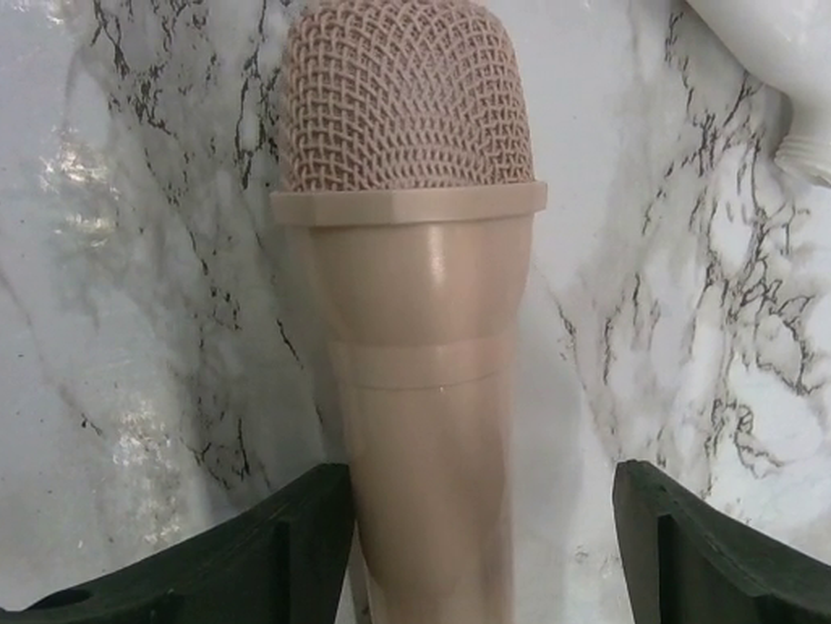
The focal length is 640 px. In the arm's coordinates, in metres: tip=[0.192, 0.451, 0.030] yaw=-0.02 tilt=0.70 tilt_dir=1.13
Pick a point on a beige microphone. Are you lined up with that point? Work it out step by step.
Beige microphone: pixel (412, 195)
Where the gripper would land if lowered straight down: (482, 476)
Gap right in the picture ≈ -0.019 m
Gap up in the picture ≈ 0.062 m
Picture right, in the arm's axes = (cos(yaw), sin(yaw)) = (cos(-0.02), sin(-0.02)) = (1.000, -0.020)
Picture up, in the arm's axes = (-sin(yaw), cos(yaw)) = (0.020, 1.000)
Move = gap right × picture right + gap up × picture up = -0.019 × (1.000, -0.020) + 0.062 × (0.020, 1.000) = (-0.018, 0.062) m
New position = tip + move = (0.192, 0.451) + (-0.018, 0.062) = (0.174, 0.513) m
Length of the move = √((-0.018)² + 0.062²) = 0.065 m
Lined up (within 0.02 m)? 0.065 ≥ 0.02, so no
